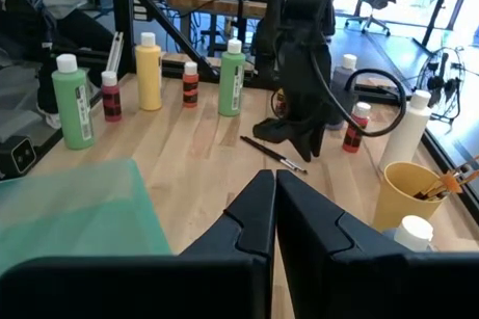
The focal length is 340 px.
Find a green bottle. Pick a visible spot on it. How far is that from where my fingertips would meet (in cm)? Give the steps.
Where the fingertips would meet: at (281, 188), depth ≈ 10.9 cm
Green bottle: at (70, 79), depth ≈ 53.3 cm
Ahead = object depth - fingertip depth = 53.3 - 10.9 = 42.4 cm
Right of the fingertips ≈ -29.3 cm
Down from the fingertips ≈ -10.0 cm
Distance = sqrt(ahead^2 + right^2 + down^2) = sqrt(42.4^2 + (-29.3)^2 + (-10.0)^2) = 52.5 cm
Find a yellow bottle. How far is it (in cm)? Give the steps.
Position in the image: (149, 52)
Edge pixels: (147, 32), (150, 110)
Span in the image = sqrt((150 - 147)^2 + (110 - 32)^2) = 78 px
Real span ≈ 16.2 cm
Distance = focal length * real span / span in the image = 340 * 16.2 / 78 = 70.6 cm
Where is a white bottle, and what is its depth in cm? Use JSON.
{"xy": [414, 235], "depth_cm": 36.7}
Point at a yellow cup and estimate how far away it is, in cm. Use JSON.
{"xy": [409, 178], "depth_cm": 47.7}
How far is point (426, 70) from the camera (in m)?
2.484
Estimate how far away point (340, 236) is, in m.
0.064
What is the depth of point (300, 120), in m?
0.500
